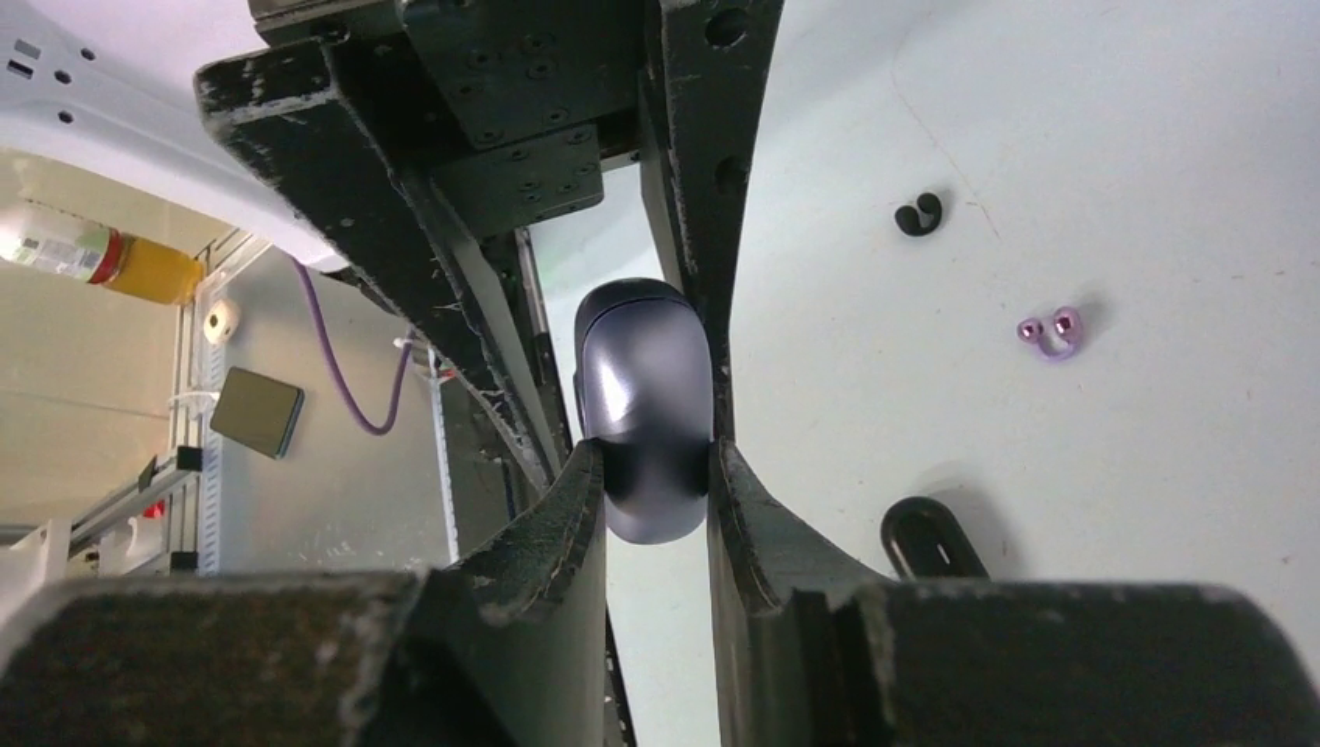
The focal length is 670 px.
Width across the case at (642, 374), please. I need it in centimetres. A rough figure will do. ~3 centimetres
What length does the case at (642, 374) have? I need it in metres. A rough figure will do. ~0.06 metres
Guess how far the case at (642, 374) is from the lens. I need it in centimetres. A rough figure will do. ~13 centimetres
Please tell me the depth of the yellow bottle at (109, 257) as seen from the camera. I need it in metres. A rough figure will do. ~0.80 metres
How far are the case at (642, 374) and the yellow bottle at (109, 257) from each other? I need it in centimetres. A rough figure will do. ~96 centimetres
